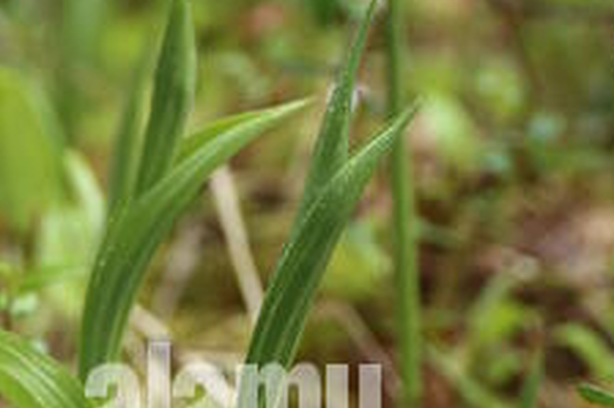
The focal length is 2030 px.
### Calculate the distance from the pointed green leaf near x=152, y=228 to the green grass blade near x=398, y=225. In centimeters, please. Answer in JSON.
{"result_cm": 12.1}

